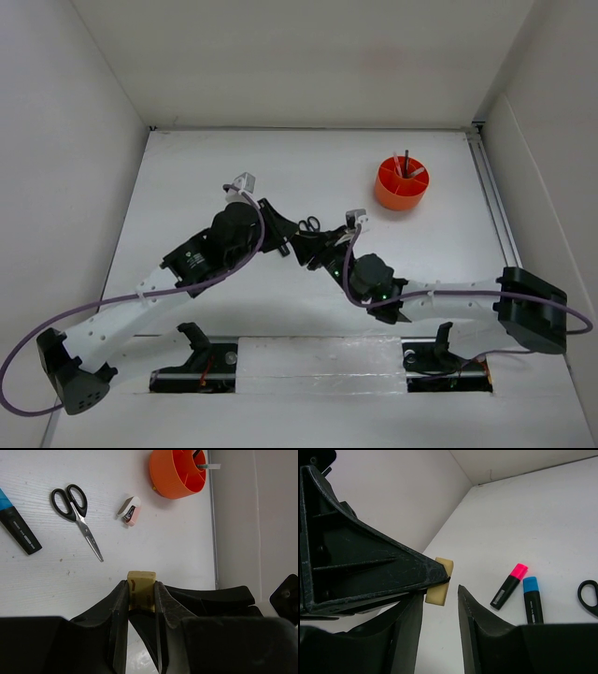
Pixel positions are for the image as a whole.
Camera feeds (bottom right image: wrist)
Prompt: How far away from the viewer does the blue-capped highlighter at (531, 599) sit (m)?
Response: 0.34 m

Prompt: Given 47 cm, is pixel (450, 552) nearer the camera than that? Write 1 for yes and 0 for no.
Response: 0

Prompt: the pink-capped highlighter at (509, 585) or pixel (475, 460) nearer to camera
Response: The pink-capped highlighter at (509, 585)

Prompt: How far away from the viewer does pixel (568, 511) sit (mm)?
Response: 433 mm

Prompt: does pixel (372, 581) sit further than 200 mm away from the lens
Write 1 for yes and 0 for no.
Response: 0

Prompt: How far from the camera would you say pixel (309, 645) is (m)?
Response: 0.03 m

